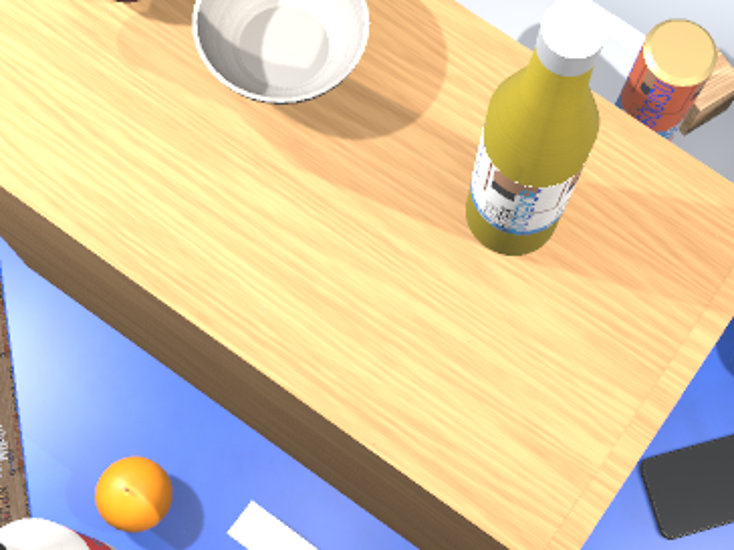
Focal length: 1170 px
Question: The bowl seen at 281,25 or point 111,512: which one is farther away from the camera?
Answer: point 111,512

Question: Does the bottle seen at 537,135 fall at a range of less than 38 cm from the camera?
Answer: no

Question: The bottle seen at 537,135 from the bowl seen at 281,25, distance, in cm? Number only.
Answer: 25.9

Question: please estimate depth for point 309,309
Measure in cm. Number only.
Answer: 72.8

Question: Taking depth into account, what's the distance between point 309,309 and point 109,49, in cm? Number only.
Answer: 22.2

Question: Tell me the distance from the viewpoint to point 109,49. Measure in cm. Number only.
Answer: 78.2

